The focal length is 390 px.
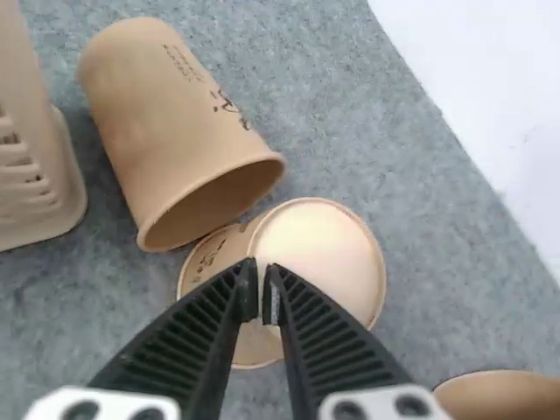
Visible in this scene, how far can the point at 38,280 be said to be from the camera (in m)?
0.205

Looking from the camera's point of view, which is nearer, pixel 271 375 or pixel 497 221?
pixel 271 375

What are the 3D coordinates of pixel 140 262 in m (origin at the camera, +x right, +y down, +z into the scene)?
(-0.083, 0.029, 0.223)

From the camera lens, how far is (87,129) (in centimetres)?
23.3

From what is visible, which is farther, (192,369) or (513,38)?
(513,38)

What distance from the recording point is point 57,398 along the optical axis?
72 mm

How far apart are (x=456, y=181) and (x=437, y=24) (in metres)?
0.137

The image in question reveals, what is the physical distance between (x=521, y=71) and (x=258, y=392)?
31.4cm

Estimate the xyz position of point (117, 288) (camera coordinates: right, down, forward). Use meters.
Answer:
(-0.093, 0.042, 0.216)

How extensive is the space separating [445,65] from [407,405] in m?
0.349

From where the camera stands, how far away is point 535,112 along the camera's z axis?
0.325 meters

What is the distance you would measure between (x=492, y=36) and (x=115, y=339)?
35.1 cm

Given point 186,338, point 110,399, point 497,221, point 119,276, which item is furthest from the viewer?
point 497,221

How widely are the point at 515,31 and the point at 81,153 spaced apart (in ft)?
1.074

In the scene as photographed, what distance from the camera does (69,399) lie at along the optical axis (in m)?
0.073

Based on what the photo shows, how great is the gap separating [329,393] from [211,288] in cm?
4.8

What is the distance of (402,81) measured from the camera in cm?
35.5

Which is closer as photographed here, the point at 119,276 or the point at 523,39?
the point at 119,276

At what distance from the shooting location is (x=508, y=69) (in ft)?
1.064

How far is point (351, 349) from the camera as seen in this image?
0.313 feet

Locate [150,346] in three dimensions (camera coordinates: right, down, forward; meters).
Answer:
(-0.032, 0.032, 0.093)

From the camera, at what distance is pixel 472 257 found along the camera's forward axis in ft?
1.110

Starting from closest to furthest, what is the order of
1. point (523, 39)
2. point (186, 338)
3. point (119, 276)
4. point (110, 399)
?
point (110, 399)
point (186, 338)
point (119, 276)
point (523, 39)
